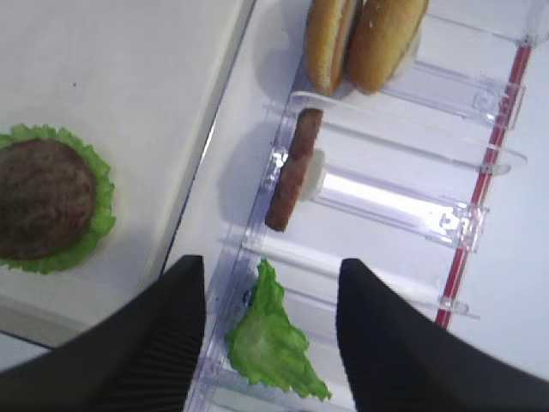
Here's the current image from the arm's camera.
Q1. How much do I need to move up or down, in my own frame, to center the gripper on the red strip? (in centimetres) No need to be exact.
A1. 5 cm up in the tool frame.

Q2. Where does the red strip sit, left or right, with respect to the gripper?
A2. Right, that's it.

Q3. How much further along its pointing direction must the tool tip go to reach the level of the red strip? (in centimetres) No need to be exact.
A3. 27 cm ahead.

